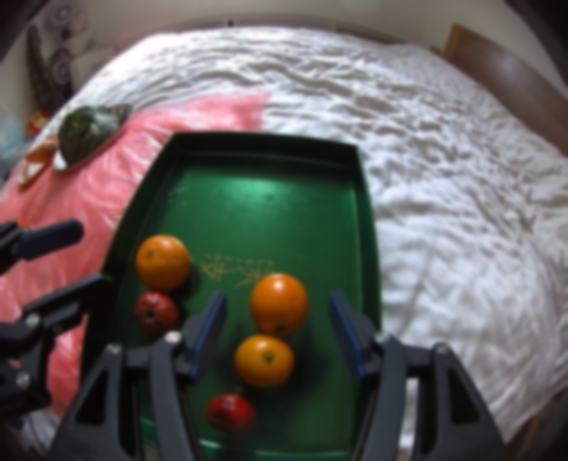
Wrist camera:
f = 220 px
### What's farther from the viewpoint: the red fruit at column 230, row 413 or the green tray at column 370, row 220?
the green tray

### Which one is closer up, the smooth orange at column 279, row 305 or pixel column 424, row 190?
the smooth orange at column 279, row 305

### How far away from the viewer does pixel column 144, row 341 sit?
roughly 14.0 centimetres

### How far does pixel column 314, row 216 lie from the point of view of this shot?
roughly 20.4 centimetres

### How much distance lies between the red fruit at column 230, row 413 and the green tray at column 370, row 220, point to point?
roughly 17.4 centimetres

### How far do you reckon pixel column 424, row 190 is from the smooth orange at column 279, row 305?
roughly 23.5 centimetres

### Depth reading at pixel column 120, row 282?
roughly 16.0 centimetres

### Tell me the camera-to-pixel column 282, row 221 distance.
roughly 20.0 centimetres

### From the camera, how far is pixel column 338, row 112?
roughly 28.6 centimetres

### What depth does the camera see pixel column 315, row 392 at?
roughly 12.9 centimetres

